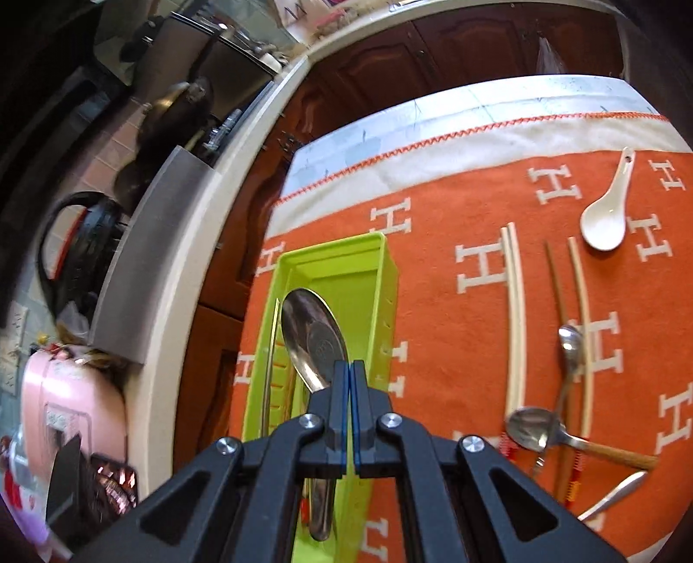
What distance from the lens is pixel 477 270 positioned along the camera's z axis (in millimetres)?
193

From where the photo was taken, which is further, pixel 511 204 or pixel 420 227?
pixel 420 227

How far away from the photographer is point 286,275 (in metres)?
0.263

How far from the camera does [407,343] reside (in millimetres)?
205

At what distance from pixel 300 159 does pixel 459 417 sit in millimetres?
464

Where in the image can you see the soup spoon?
(604, 221)

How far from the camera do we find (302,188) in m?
0.375

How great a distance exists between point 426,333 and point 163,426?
1.058 feet

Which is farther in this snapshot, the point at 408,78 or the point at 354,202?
the point at 408,78

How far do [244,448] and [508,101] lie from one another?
428mm

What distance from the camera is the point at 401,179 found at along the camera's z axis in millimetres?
272

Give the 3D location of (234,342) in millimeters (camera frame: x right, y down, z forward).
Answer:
(-175, 69, 383)

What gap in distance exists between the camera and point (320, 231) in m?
0.312

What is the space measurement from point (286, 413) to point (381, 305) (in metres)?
0.144

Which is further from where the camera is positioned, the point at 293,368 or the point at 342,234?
the point at 342,234

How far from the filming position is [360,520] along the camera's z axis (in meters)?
0.152

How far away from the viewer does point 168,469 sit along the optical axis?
0.752 feet

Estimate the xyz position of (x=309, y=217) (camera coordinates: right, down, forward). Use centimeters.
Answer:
(-5.0, -10.7, 33.6)
